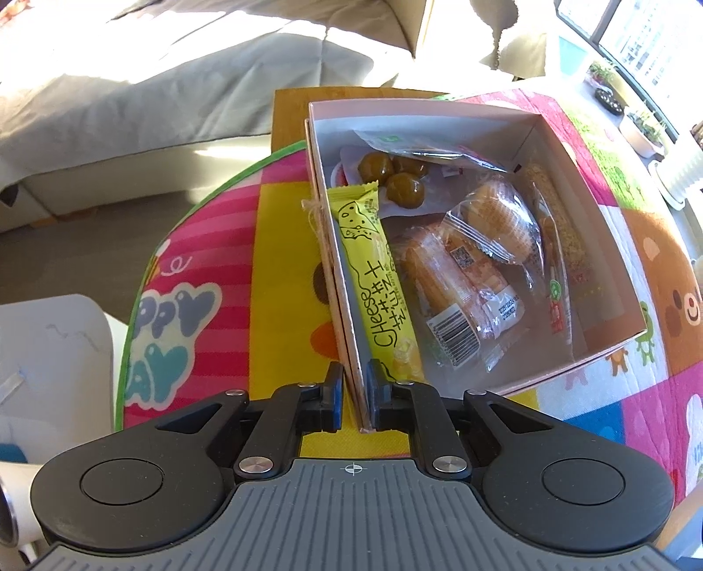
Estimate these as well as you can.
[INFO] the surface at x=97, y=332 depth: 30.5 cm
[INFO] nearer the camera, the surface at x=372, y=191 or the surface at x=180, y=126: the surface at x=372, y=191
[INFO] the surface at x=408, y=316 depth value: 18.5 cm
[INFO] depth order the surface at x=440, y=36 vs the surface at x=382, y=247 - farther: the surface at x=440, y=36
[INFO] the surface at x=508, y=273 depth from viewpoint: 20.2 cm
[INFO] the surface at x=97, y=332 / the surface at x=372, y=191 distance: 35.6 cm
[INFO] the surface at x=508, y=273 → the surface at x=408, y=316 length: 7.8 cm
